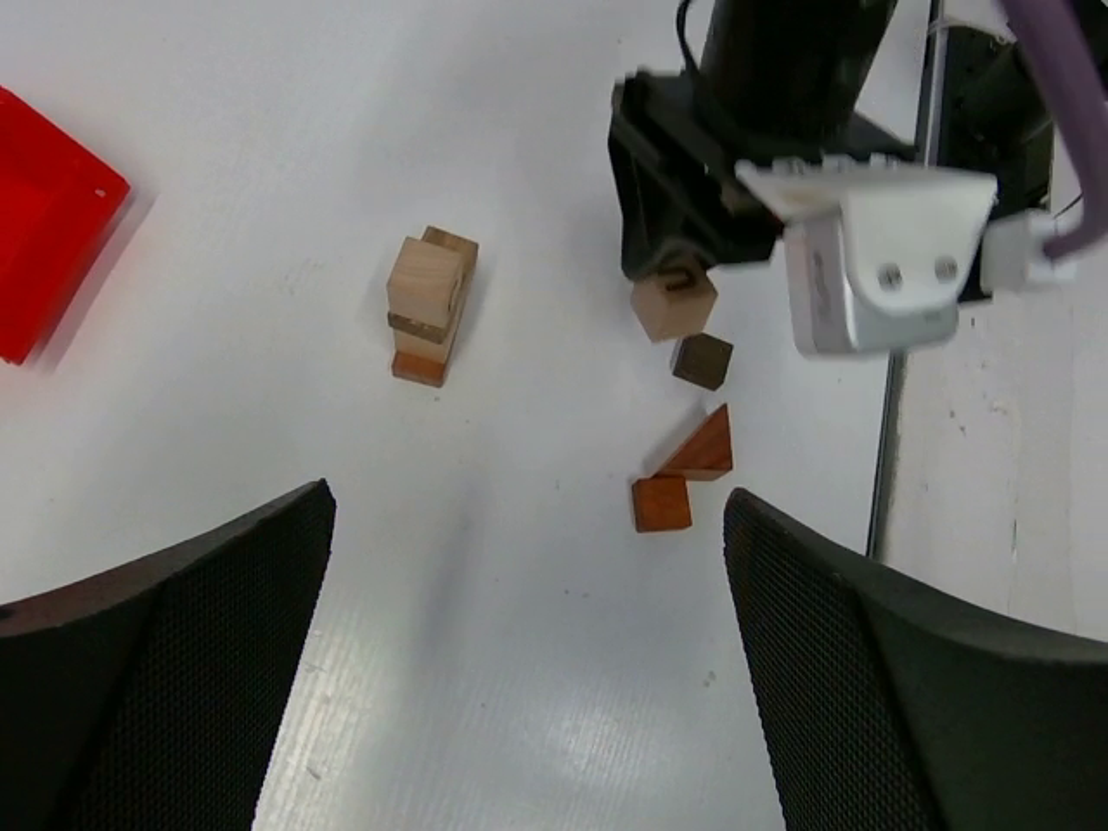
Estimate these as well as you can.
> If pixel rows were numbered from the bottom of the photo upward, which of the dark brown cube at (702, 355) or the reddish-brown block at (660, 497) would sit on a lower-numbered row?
the reddish-brown block
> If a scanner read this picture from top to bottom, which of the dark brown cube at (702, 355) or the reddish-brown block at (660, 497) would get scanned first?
the dark brown cube
